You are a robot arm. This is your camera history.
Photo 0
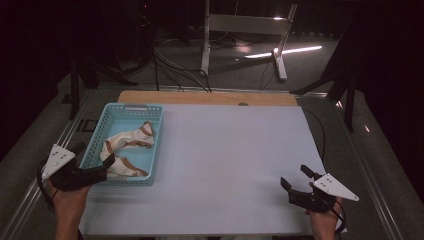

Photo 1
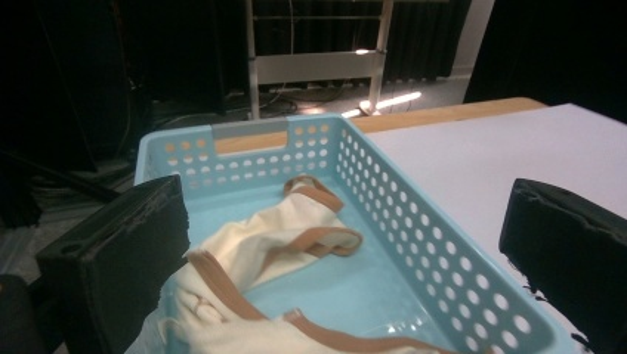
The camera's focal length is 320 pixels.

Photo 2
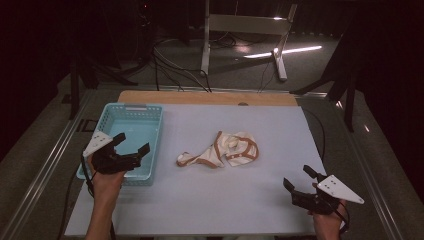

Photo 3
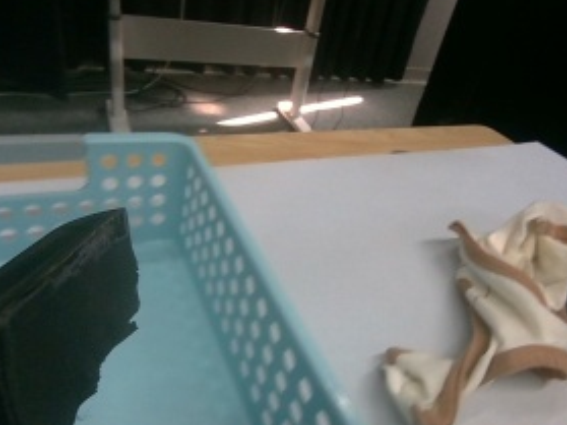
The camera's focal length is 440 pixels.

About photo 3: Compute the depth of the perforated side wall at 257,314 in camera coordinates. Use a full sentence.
Measured from the camera, the perforated side wall at 257,314 is 8.5 in away.
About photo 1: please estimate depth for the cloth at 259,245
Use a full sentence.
From the look of it, the cloth at 259,245 is 10.1 in from the camera.
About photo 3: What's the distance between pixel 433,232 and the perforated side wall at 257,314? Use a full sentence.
The distance from pixel 433,232 to the perforated side wall at 257,314 is 9.7 in.
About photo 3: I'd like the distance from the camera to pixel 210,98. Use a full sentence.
Relative to the camera, pixel 210,98 sits at a depth of 79.9 in.
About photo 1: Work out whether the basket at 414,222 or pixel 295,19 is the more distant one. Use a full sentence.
Between the basket at 414,222 and pixel 295,19, the more distant from the lens is pixel 295,19.
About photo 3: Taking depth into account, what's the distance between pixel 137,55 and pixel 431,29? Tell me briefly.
The straight-line distance between pixel 137,55 and pixel 431,29 is 74.0 in.
